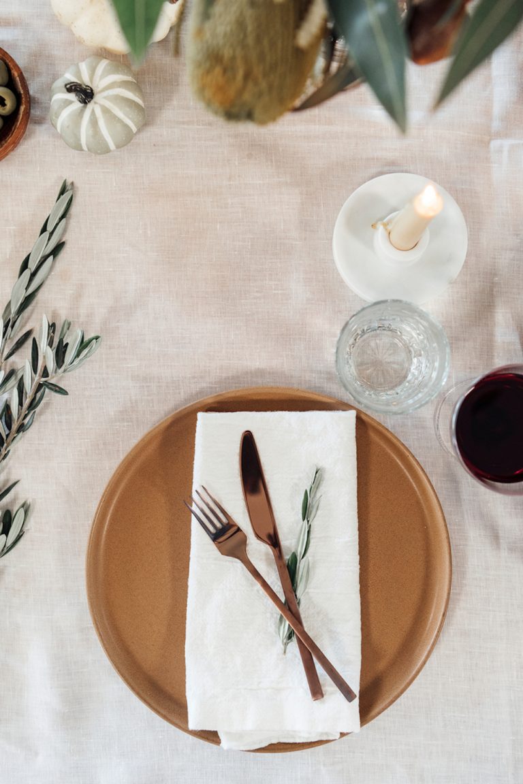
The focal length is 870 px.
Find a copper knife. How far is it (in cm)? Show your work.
Pixel: (273, 541)
Endpoints: (242, 435), (317, 699)
Apparent size = √((317 - 242)² + (699 - 435)²) = 274 px
Actual size ≈ 21.5 cm
Depth = focal length · actual size / apparent size = 870 · 21.5 / 274 = 68.3 cm
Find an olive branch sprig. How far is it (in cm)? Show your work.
Pixel: (301, 552)
Endpoints: (284, 651), (317, 468)
Apparent size = √((317 - 284)² + (651 - 468)²) = 186 px
Actual size ≈ 14.5 cm
Depth = focal length · actual size / apparent size = 870 · 14.5 / 186 = 67.8 cm
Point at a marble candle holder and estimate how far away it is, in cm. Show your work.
Pixel: (386, 259)
Endpoints: (337, 220), (461, 267)
Apparent size = √((461 - 337)² + (267 - 220)²) = 133 px
Actual size ≈ 10.3 cm
Depth = focal length · actual size / apparent size = 870 · 10.3 / 133 = 67.4 cm
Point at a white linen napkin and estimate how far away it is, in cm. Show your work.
Pixel: (244, 610)
Endpoints: (263, 744), (286, 413)
Apparent size = √((286 - 263)² + (744 - 413)²) = 332 px
Actual size ≈ 25.9 cm
Depth = focal length · actual size / apparent size = 870 · 25.9 / 332 = 67.9 cm
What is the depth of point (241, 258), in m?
0.703
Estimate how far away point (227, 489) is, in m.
0.681
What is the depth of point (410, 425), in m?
0.694
